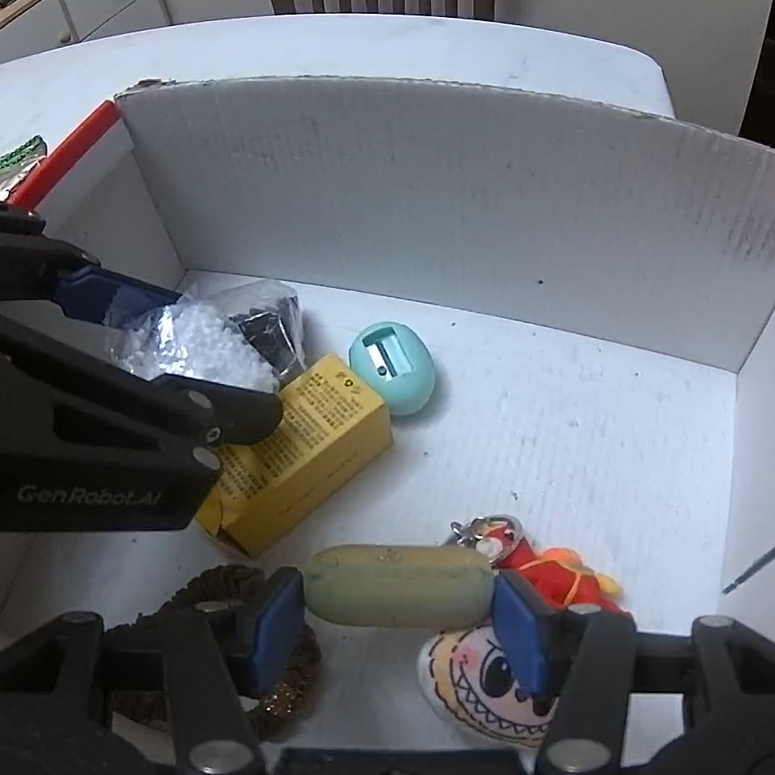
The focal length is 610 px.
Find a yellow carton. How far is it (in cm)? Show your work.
Pixel: (335, 427)
Edge pixels: (205, 528), (370, 388)
Size in the image = sqrt((370 - 205)**2 + (528 - 388)**2) = 216 px
Physical size ~ 7.3 cm
Depth = focal length * physical size / size in the image = 610 * 7.3 / 216 = 20.6 cm
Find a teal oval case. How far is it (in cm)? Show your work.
Pixel: (385, 354)
Edge pixels: (364, 330), (428, 400)
Size in the image = sqrt((428 - 364)**2 + (400 - 330)**2) = 95 px
Physical size ~ 3.8 cm
Depth = focal length * physical size / size in the image = 610 * 3.8 / 95 = 24.4 cm
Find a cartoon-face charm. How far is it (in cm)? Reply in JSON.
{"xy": [466, 677], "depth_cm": 14.7}
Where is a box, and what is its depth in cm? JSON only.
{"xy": [638, 298], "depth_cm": 21.9}
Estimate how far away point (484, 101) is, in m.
0.172
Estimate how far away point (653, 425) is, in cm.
22.4
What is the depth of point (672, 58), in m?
0.932
